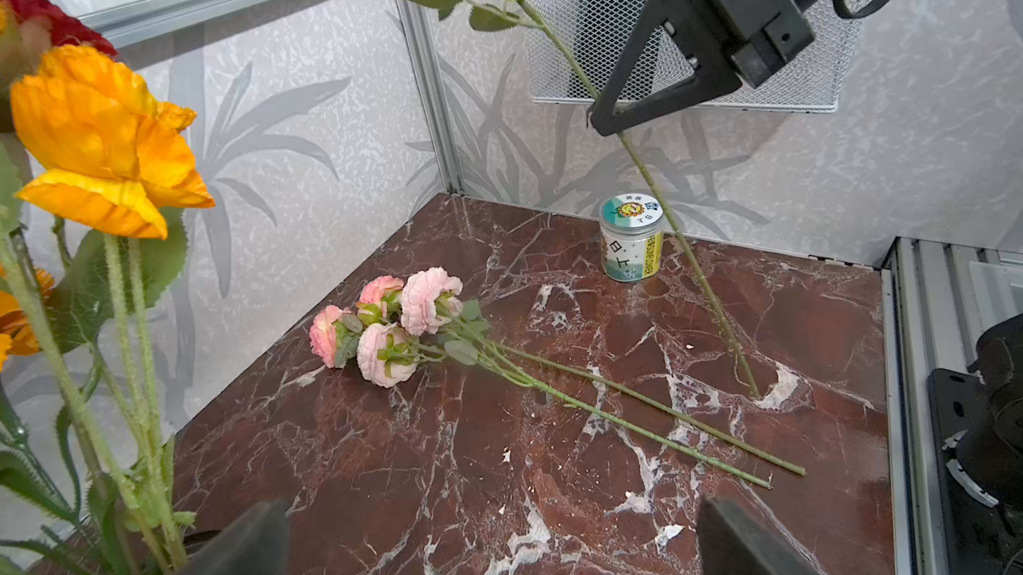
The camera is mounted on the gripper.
the pink flower at (x=430, y=290) depth (from camera) - 18.8 inches
the pink flower at (x=430, y=290) width across - 2.6 inches
the stem at (x=733, y=440) depth value - 15.9 inches
